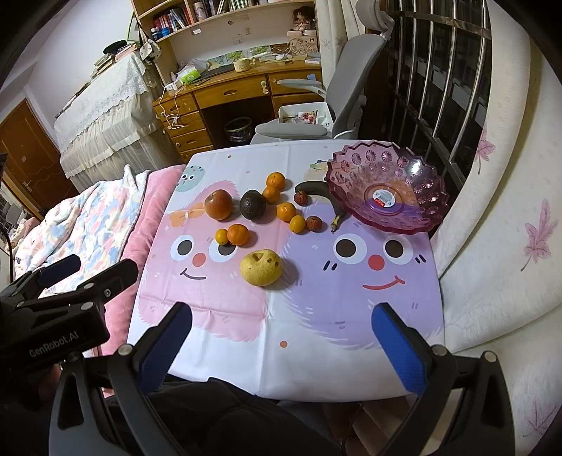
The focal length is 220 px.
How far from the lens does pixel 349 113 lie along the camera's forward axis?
618 mm

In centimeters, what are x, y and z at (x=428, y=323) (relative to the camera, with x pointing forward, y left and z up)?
(30.2, -26.4, -14.7)

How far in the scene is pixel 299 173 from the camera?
528 mm

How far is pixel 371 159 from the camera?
1.543 ft

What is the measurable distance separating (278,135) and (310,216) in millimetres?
353

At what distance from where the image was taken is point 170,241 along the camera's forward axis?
1.591ft

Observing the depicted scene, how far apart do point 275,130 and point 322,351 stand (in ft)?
2.027

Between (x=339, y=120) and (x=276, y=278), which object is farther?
(x=339, y=120)

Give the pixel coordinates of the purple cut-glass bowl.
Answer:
(425, 210)

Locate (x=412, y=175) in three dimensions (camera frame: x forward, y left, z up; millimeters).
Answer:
(436, -315, 161)

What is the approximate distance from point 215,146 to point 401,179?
4.571 feet

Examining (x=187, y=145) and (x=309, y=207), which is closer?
(x=309, y=207)

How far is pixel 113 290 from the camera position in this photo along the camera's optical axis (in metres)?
0.100

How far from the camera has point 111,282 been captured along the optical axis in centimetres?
9.9

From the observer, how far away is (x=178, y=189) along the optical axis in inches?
22.84

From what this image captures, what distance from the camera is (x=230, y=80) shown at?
0.988 m

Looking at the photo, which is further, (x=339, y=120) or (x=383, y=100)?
(x=383, y=100)

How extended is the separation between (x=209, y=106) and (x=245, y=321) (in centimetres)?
134.7
